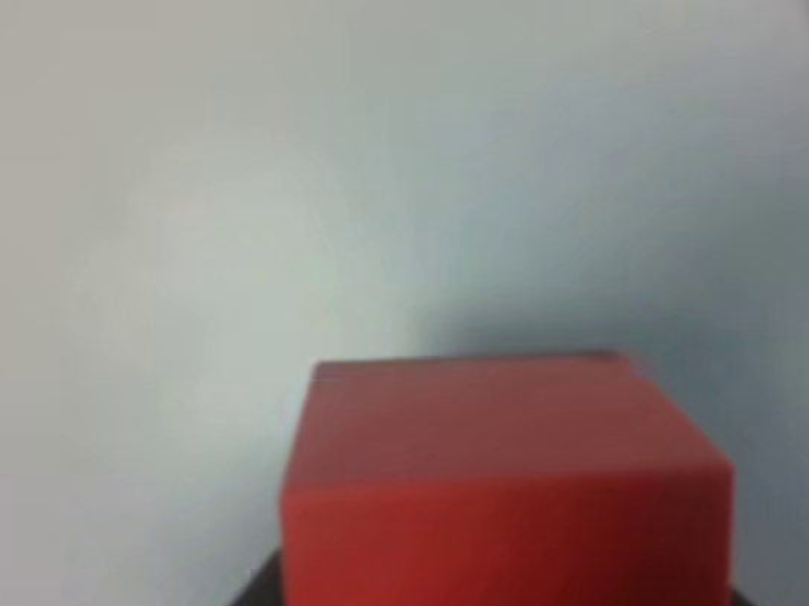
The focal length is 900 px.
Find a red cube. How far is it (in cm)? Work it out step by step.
Pixel: (503, 541)
Edge pixels: (283, 532), (729, 532)
Apparent size = 729 − 283 = 446 px
True size ≈ 4.8 cm
Depth = focal length × true size / apparent size = 900 × 4.8 / 446 = 9.7 cm
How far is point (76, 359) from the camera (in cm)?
17.3
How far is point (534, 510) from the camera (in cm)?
9.6
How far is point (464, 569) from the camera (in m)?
0.097
